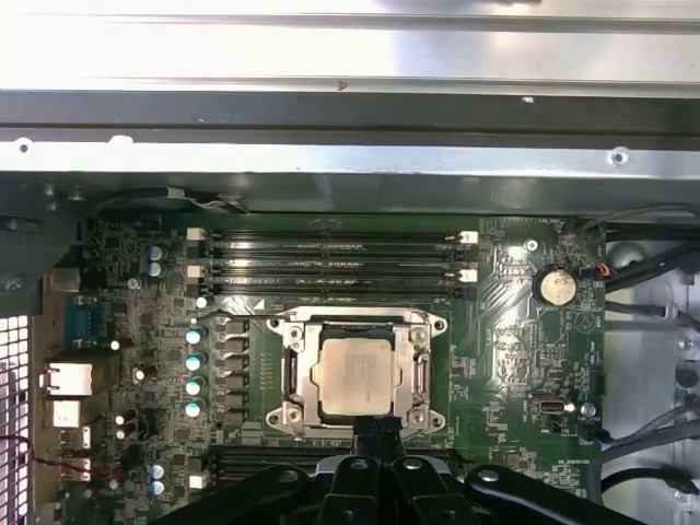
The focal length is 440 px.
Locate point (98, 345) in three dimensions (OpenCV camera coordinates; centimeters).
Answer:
(-14.3, 4.5, 24.8)

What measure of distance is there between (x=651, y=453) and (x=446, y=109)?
274 mm

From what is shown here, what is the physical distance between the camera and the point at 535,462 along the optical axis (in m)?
0.250

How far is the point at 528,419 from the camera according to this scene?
0.249 m

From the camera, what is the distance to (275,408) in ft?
0.820

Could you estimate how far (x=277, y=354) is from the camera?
25.0cm

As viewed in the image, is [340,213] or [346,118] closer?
[346,118]

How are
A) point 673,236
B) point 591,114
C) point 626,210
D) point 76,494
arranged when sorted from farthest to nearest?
point 673,236 → point 76,494 → point 626,210 → point 591,114

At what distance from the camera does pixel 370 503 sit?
92 mm

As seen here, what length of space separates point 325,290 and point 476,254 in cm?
8.5

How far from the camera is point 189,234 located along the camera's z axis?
9.15 inches

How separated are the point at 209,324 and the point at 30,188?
0.112 meters

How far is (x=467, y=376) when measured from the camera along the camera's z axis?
0.249m

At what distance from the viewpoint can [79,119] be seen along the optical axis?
9.9cm

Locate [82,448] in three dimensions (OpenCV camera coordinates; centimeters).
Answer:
(-14.6, 10.0, 23.6)

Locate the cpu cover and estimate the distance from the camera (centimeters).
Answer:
[293,366], 24.5 centimeters

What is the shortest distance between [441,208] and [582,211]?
0.241ft

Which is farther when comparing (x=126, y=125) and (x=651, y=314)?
(x=651, y=314)
